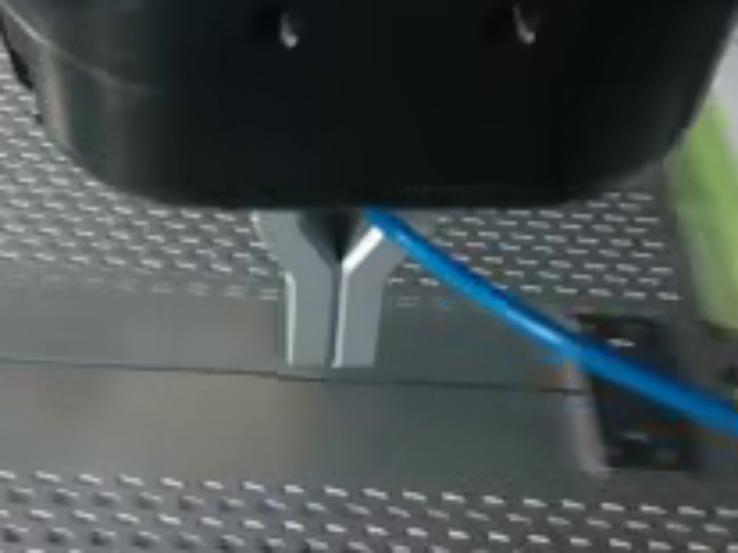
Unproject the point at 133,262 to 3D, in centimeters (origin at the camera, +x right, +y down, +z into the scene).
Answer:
(-13.2, -0.8, 60.1)

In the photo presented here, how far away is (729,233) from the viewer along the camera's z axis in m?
0.695

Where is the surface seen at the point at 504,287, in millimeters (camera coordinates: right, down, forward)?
(77, 6, 635)

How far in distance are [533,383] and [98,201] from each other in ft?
0.881

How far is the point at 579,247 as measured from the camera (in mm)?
667

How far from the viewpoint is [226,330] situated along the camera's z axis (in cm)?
58.2

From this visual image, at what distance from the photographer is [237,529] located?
50.8 centimetres

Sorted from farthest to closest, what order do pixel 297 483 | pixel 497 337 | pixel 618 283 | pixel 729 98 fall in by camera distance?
pixel 729 98 > pixel 618 283 > pixel 497 337 > pixel 297 483

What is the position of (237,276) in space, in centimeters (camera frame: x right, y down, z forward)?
(-7.4, 0.0, 60.8)

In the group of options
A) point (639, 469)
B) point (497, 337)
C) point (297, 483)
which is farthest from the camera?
point (497, 337)

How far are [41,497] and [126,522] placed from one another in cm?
4.2

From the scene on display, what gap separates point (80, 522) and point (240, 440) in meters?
0.090

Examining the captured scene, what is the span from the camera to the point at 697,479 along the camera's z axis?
57.4cm

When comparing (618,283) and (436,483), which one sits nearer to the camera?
(436,483)

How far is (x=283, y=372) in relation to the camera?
1.874ft

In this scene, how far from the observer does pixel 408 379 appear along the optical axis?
582mm

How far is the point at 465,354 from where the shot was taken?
0.600 meters

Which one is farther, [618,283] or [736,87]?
[736,87]

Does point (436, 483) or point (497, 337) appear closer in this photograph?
point (436, 483)

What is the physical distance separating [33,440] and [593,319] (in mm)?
315

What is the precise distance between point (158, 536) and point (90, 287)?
0.509ft

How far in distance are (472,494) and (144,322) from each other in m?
0.193

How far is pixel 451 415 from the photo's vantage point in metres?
0.573
